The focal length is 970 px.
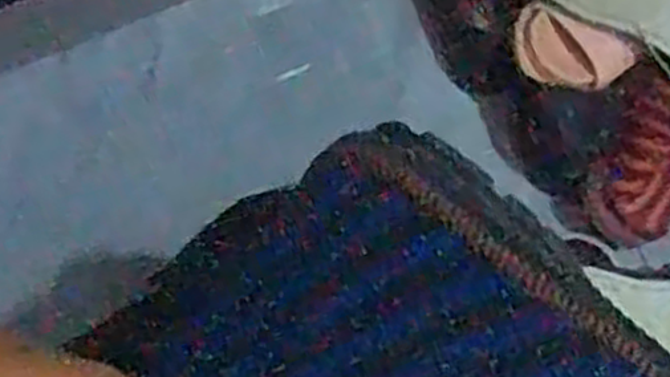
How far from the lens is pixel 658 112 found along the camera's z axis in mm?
814

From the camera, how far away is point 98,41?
0.929 meters

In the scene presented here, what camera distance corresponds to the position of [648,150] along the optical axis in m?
0.813

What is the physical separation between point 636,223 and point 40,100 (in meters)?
0.554

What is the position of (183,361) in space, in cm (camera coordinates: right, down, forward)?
(-5.2, 5.8, 32.7)

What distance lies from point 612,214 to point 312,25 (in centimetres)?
33.0

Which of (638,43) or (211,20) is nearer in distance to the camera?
(638,43)

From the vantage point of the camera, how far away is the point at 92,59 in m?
0.926

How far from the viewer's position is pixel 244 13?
3.097 feet

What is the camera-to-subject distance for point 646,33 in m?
0.830

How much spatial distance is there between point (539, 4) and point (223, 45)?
0.994 feet

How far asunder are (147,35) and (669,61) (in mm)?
479

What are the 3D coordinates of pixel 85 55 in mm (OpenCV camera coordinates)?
(-244, -130, 925)

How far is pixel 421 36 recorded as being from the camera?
3.015 ft

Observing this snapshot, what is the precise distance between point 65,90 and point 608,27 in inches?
19.87

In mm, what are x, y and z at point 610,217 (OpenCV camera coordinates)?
(228, 23, 820)

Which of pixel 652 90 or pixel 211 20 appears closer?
pixel 652 90

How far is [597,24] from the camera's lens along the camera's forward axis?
0.844 metres

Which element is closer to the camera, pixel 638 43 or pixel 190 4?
pixel 638 43

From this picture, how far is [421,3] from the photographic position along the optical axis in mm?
912

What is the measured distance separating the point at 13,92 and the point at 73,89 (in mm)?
56
